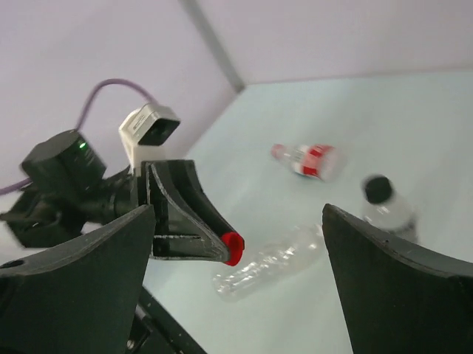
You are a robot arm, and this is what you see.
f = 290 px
In the camera image, the black cap at (378, 188) is absent from which side of the labelled bottle at (281, 259): right or left?
Options: right | left
=> left
For the labelled bottle at (281, 259) to stay on its side of the gripper but get farther away, must it move left or right in the camera's view?
Options: right | left
=> right
Which horizontal direction in the image must a gripper holding the small round red plastic cap at (233, 241) go to deliver it to the black cap at (378, 188), left or right?
Options: right | left
=> right
